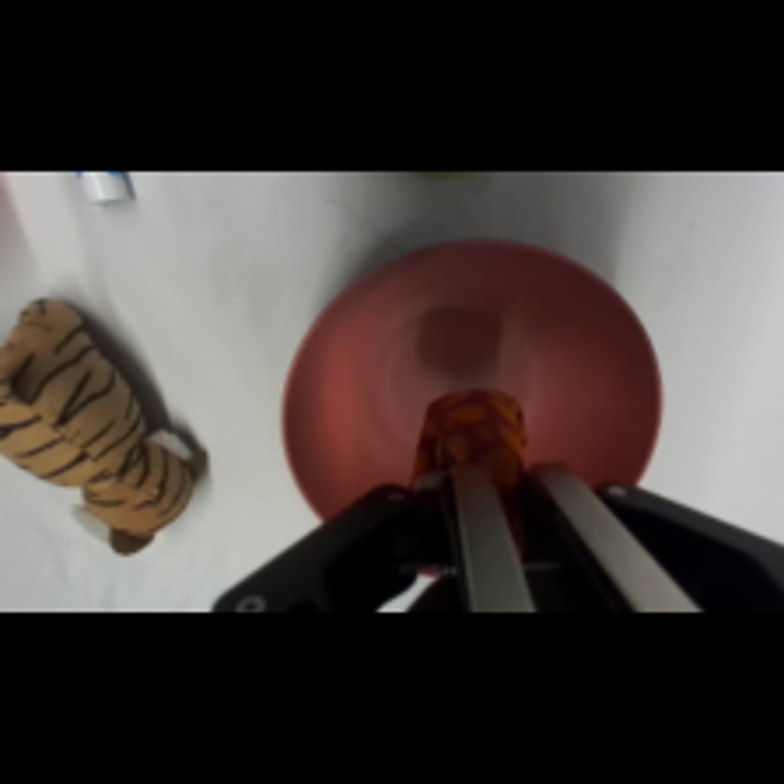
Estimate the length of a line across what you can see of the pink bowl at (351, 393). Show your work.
True span ≈ 16.0 cm
Edge pixels: (286, 393), (651, 351)
Span in pixels = √((651 - 286)² + (393 - 351)²) = 367 px
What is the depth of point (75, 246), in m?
0.222
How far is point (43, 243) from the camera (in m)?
0.221
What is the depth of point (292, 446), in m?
0.200
